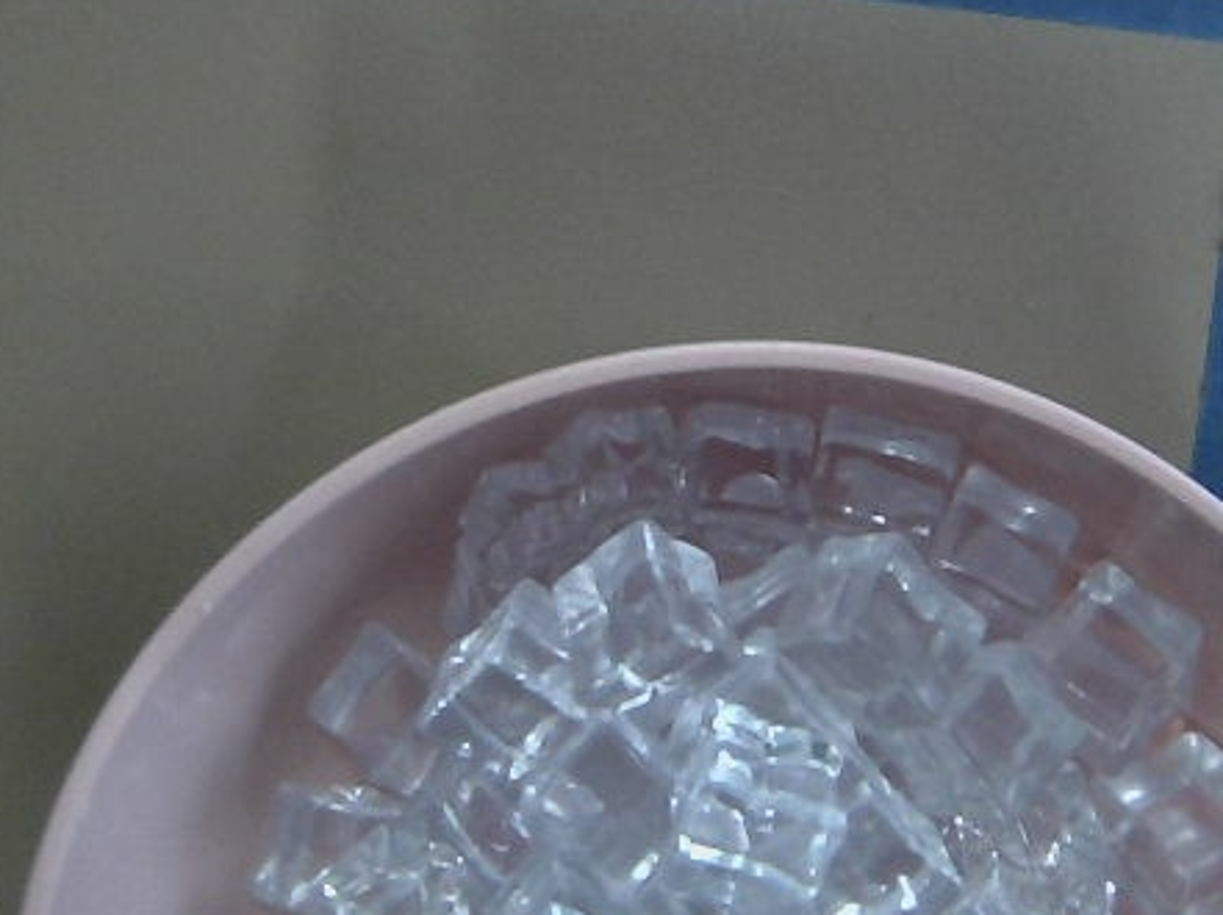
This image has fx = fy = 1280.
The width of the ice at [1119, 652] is 26 mm.
